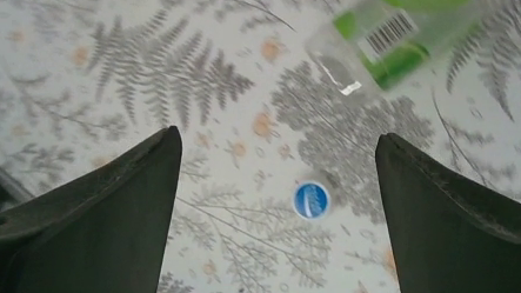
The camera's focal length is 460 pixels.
Question: Could you estimate how far the green label is from the fingertips of the gripper?
Answer: About 0.150 m

Question: Along the direction of approach, how far does the blue bottle cap lie ahead of the tips?
Answer: About 0.063 m

Question: is the blue bottle cap on the gripper's right side
Answer: Yes

